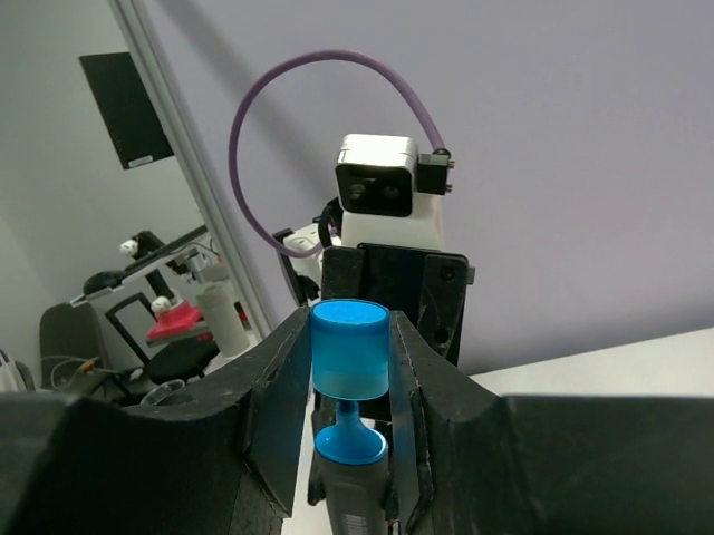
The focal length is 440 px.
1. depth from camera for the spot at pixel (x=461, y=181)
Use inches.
Around 28.3 inches.
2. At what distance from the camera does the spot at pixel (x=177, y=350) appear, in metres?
Somewhere near 1.746 metres.
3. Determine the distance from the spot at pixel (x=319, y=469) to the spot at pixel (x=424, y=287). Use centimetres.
Close to 10.0 centimetres.
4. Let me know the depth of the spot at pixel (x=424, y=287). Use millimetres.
The spot at pixel (x=424, y=287) sits about 224 millimetres away.
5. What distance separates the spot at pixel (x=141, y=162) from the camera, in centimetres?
It's 91.1 centimetres away.
